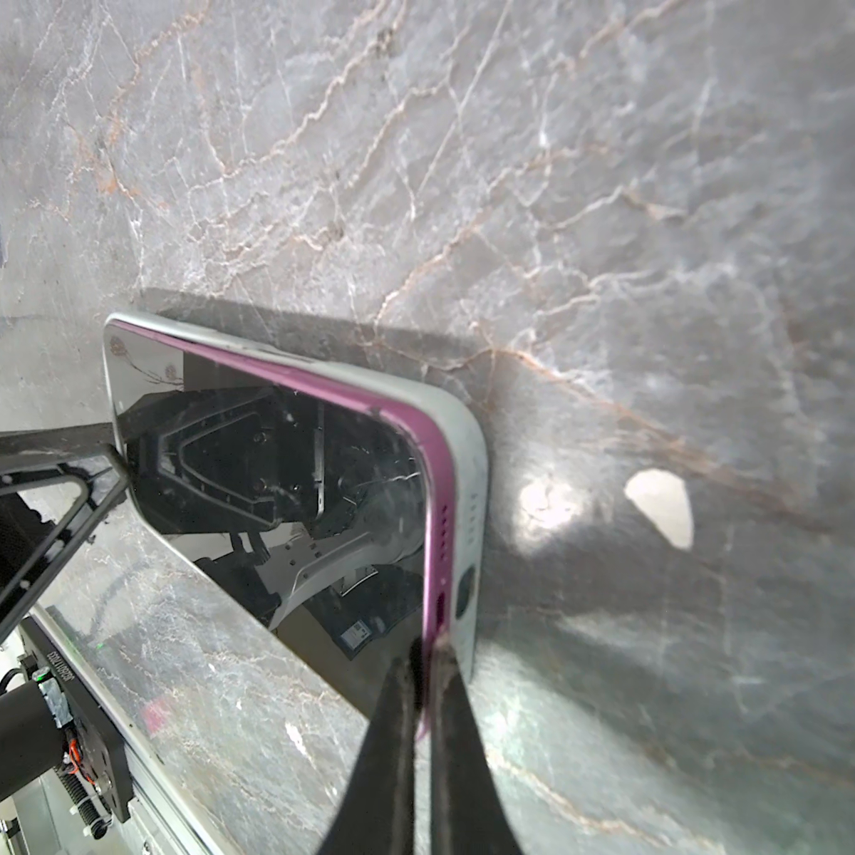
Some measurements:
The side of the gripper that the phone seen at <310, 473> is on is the left.
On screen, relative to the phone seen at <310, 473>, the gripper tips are lower.
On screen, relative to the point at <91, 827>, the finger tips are higher.
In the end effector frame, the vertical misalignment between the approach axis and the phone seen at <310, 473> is 1.1 in up.
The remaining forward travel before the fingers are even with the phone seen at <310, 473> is 1.1 in.
